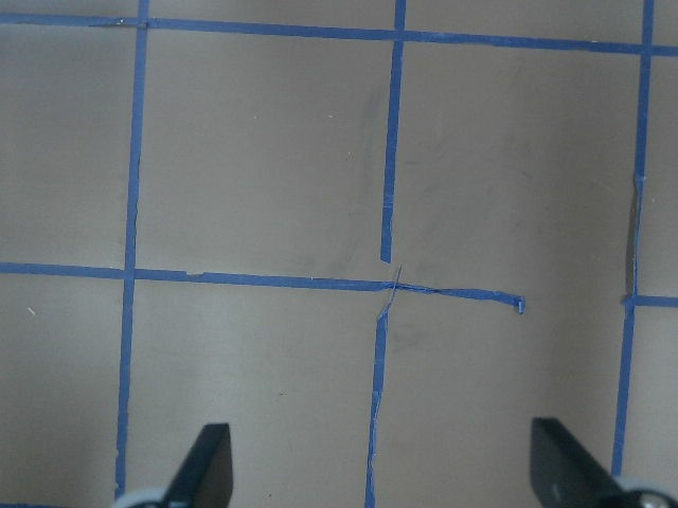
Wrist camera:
Q1. Guess how far the spot at pixel (19, 368) is from the lens.
A1. ~473 millimeters

Q2. Guess how far the spot at pixel (398, 369) is from the lens.
A2. ~472 millimeters

Q3. Guess how far the spot at pixel (468, 327) is from the lens.
A3. ~471 millimeters

Q4. Guess how far the spot at pixel (445, 265) is from the lens.
A4. ~469 millimeters

Q5. Guess how far the spot at pixel (366, 282) is from the lens.
A5. ~470 millimeters

